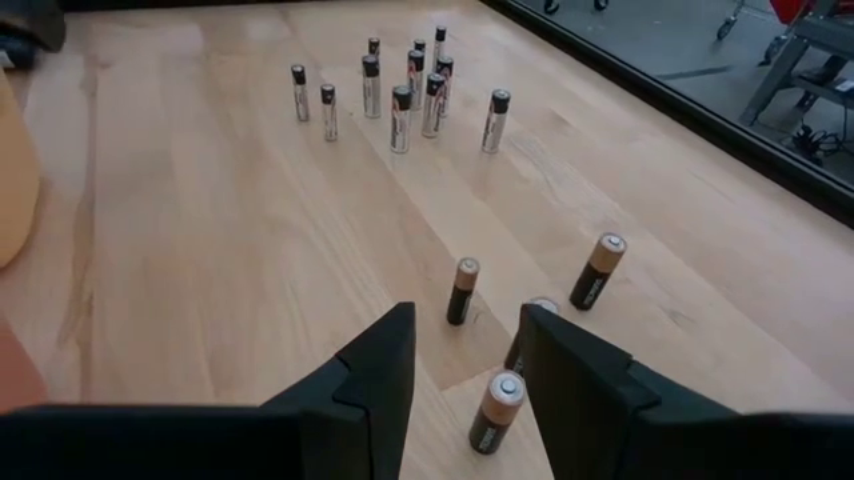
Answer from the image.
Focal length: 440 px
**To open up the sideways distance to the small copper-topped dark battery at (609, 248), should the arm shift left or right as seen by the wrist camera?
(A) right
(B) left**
B

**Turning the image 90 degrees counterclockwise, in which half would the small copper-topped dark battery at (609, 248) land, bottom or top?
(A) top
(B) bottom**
A

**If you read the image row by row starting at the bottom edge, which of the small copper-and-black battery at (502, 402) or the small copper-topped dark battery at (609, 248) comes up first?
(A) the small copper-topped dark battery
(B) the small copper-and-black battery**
B

